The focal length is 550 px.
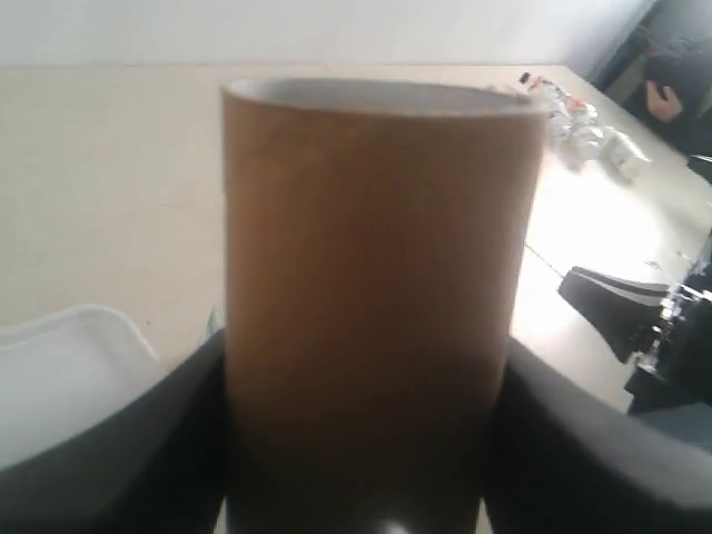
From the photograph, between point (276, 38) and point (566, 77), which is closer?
point (276, 38)

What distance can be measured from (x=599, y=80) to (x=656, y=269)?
127.2 cm

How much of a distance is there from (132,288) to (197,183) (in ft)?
0.53

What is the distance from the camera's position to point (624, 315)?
16.03 inches

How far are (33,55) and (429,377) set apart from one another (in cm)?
63.6

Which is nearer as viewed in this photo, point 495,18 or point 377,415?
point 377,415

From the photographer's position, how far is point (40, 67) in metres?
0.59

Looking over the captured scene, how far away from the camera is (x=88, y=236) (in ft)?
1.51

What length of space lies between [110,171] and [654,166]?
1372 millimetres

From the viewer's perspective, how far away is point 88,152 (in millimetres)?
529

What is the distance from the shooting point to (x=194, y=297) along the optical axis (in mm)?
465

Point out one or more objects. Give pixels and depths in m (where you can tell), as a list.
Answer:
- tray [57,367]: 0.371 m
- tube [378,244]

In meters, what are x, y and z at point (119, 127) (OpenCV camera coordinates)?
(-0.244, -0.120, 0.576)

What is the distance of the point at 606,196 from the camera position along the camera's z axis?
111.3 cm

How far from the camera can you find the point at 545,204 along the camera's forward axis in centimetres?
94.9

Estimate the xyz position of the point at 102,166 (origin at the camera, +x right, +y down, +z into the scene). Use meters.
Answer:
(-0.238, -0.072, 0.524)

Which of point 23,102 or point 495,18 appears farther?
point 495,18

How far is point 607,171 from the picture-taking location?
4.030 ft
